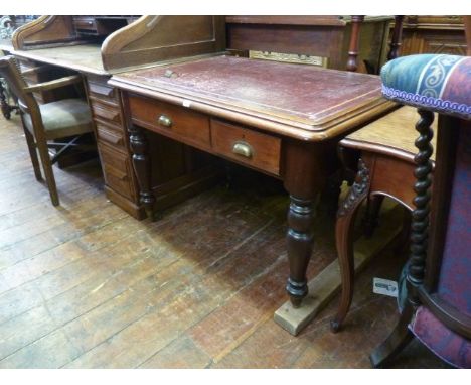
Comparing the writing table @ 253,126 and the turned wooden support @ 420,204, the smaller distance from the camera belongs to the turned wooden support.
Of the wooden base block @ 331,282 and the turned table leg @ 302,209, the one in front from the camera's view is the turned table leg.
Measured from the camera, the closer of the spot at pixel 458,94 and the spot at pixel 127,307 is the spot at pixel 458,94.
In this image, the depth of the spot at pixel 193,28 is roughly 300 cm.
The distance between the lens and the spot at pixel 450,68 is 133 cm.
